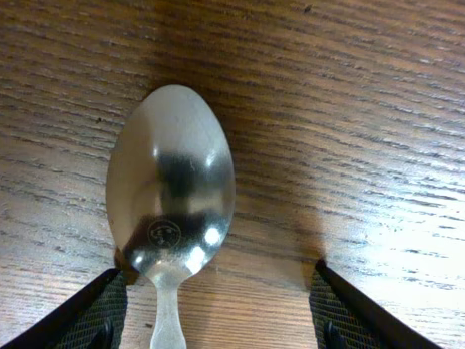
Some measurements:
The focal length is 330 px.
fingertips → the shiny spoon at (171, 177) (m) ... 0.04
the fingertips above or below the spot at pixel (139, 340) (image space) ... above
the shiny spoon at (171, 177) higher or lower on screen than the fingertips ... higher
